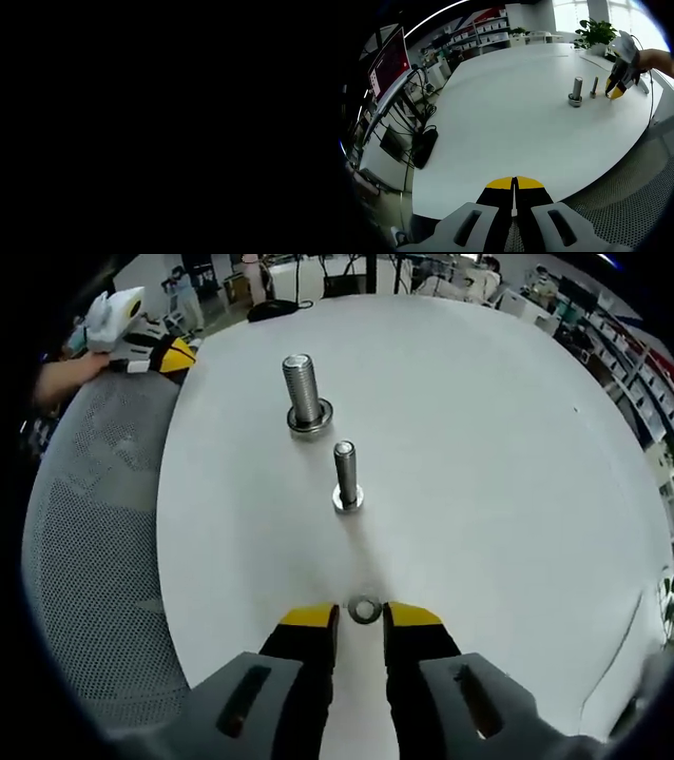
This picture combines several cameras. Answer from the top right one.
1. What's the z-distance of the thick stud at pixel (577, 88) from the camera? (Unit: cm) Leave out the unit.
19.9
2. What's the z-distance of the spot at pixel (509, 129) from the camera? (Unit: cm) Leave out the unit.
22.2
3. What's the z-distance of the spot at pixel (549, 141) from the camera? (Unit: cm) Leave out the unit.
18.6
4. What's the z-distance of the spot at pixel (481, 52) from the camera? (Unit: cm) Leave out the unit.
242.1
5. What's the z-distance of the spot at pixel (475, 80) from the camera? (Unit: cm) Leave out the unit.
43.1
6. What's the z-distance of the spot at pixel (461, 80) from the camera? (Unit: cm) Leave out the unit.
48.4
